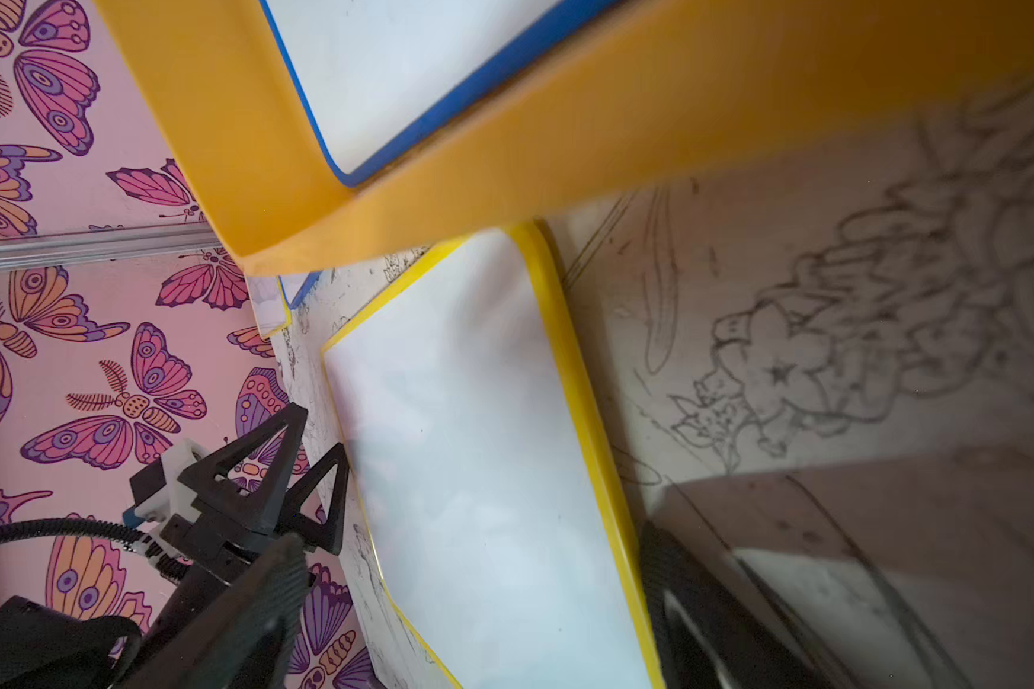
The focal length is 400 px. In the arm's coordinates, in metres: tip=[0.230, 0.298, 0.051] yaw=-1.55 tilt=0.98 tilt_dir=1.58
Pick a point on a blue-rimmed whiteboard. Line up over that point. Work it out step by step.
Blue-rimmed whiteboard: pixel (396, 50)
Spot straight below the gripper: (585, 483)
Gap right in the image ≈ -0.089 m
Gap up in the image ≈ 0.106 m
Image right, in the arm's axes = (cos(yaw), sin(yaw)) = (cos(-1.55), sin(-1.55)) = (0.021, -1.000)
Image up, in the arm's axes = (-sin(yaw), cos(yaw)) = (1.000, 0.021)
Move = gap right · image right + gap up · image up = -0.089 · (0.021, -1.000) + 0.106 · (1.000, 0.021) = (0.104, 0.091) m
Goal = tip + move = (0.230, 0.298) + (0.104, 0.091) = (0.334, 0.389) m
Distance to move = √(0.104² + 0.091²) = 0.138 m
Lined up already (within 0.02 m)? 0.138 ≥ 0.02, so no
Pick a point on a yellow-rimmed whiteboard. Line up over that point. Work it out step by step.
Yellow-rimmed whiteboard: pixel (487, 480)
Spot straight below the gripper: (585, 483)
Gap right in the image ≈ -0.039 m
Gap up in the image ≈ -0.028 m
Image right, in the arm's axes = (cos(yaw), sin(yaw)) = (cos(-1.55), sin(-1.55)) = (0.021, -1.000)
Image up, in the arm's axes = (-sin(yaw), cos(yaw)) = (1.000, 0.021)
Move = gap right · image right + gap up · image up = -0.039 · (0.021, -1.000) + (-0.028) · (1.000, 0.021) = (-0.029, 0.038) m
Goal = tip + move = (0.230, 0.298) + (-0.029, 0.038) = (0.201, 0.336) m
Distance to move = √((-0.029)² + 0.038²) = 0.048 m
Lined up already (within 0.02 m)? 0.048 ≥ 0.02, so no
